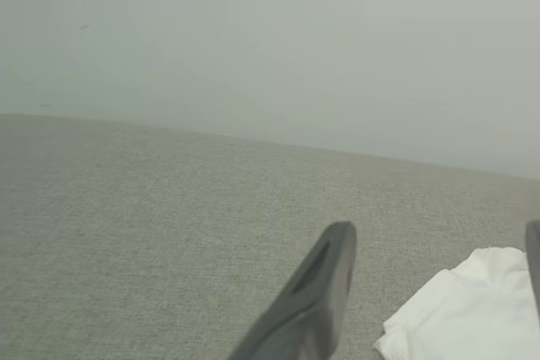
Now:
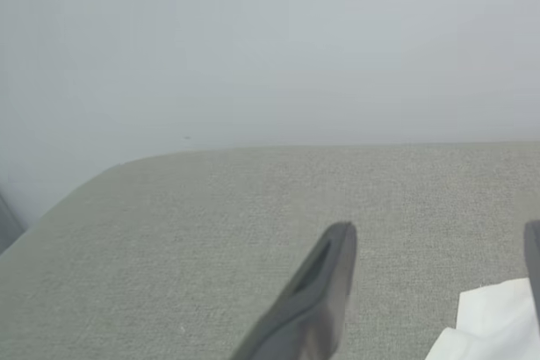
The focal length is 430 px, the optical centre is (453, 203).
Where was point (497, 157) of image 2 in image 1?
[385, 170]
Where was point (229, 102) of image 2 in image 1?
[100, 72]
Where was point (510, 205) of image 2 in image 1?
[386, 214]
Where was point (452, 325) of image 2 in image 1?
hidden
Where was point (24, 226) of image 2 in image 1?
out of view
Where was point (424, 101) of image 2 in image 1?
[323, 109]
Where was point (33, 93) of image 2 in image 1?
out of view
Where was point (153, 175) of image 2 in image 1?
out of view
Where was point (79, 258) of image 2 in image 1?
out of view
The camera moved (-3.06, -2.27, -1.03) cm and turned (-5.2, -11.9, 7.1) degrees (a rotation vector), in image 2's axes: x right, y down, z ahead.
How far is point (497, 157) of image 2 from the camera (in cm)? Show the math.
Match in image 1: (385, 170)
Lens distortion: small
Without the rotation = (385, 170) rotated by (5.2, 11.9, -7.1) degrees = (469, 134)
Parallax in x = 469 - 497 = -28 px
Pixels from centre = 469 - 453 = 16 px
Depth = (focal length · move right - pixels from centre · move ahead) / parallax = (430 · (-3.06) - 16 · (-1.03)) / (-28) = (-1315.8 - (-16.48)) / (-28) = -1299.32 / (-28) = 46.4 cm
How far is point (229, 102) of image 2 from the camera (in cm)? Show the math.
Match in image 1: (100, 72)
Lens distortion: too large to triangulate
Depth by eye ≈ 59.6 cm
